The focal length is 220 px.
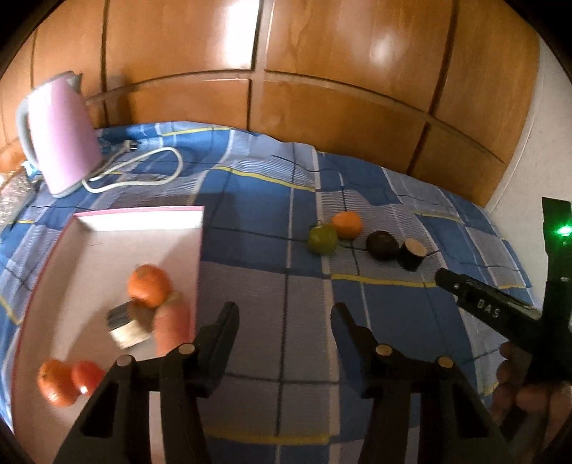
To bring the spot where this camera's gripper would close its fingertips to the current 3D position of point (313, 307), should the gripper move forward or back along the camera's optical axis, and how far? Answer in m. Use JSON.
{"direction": "forward", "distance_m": 0.060}

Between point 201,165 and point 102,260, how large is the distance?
0.740ft

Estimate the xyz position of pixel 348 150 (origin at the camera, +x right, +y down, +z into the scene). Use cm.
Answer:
(14.1, -21.5, 43.0)

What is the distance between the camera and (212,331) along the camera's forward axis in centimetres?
8.5

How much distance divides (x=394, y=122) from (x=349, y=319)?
46.2cm

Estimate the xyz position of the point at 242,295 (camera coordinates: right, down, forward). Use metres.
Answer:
(-0.036, 0.041, 0.188)

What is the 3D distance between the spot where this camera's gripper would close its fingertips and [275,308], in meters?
0.057

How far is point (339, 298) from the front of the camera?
20.1cm

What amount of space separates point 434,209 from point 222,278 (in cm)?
39.8

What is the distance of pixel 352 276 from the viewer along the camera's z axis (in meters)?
0.223

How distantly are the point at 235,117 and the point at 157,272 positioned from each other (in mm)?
369

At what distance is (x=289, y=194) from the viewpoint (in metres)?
0.306

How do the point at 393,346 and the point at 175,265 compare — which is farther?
the point at 175,265

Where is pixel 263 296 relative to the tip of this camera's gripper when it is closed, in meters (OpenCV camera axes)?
(-0.018, 0.007, 0.061)

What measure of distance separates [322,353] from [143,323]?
14.0cm

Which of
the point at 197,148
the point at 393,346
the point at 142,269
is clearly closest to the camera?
the point at 142,269

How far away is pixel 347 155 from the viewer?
43.9 cm

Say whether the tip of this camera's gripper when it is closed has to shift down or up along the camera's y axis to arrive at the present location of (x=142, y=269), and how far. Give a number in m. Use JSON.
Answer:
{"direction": "up", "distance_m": 0.019}

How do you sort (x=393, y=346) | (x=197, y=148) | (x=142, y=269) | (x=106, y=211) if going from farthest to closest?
(x=197, y=148)
(x=106, y=211)
(x=393, y=346)
(x=142, y=269)

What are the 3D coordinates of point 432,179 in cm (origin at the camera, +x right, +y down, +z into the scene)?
(38.8, -18.2, 45.7)

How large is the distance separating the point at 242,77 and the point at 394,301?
1.481ft

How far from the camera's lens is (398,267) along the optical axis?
0.790ft

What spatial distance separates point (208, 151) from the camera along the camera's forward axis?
37.0 cm

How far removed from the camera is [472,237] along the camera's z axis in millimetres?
319

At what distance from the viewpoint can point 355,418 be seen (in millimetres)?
121

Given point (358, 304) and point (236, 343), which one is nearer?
point (236, 343)

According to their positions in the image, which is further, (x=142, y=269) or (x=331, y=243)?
(x=331, y=243)
